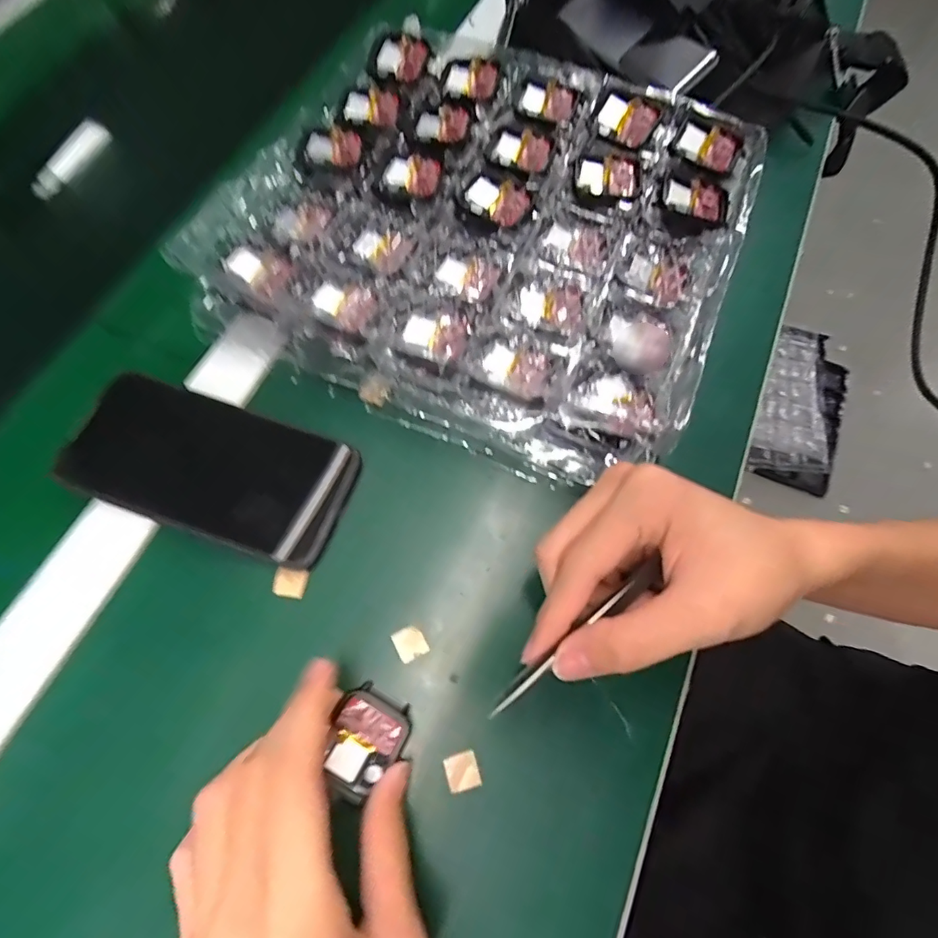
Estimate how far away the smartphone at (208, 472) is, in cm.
28.7
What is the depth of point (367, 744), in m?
0.240
